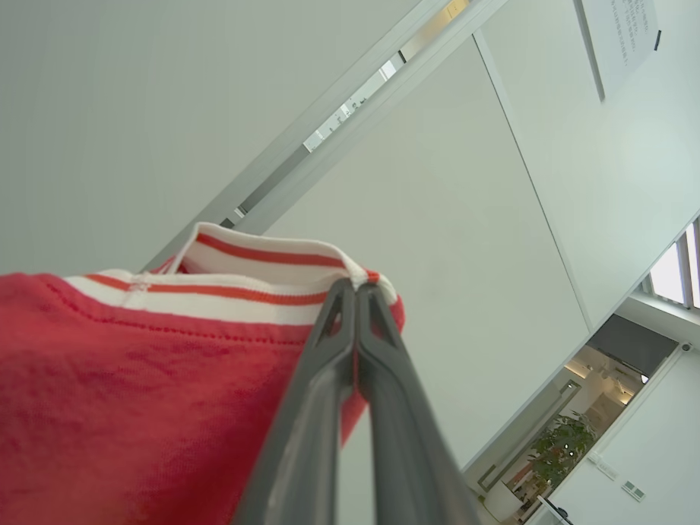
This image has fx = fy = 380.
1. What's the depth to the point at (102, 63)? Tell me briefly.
That's 409 mm.
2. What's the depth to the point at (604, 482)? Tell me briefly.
That's 3108 mm.
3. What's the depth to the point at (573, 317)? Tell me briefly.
That's 1099 mm.
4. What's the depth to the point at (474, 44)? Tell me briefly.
That's 637 mm.
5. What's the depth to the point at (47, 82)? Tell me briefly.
That's 392 mm.
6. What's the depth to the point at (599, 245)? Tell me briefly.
That's 1055 mm.
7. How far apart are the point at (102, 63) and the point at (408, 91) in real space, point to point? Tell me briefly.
It's about 429 mm.
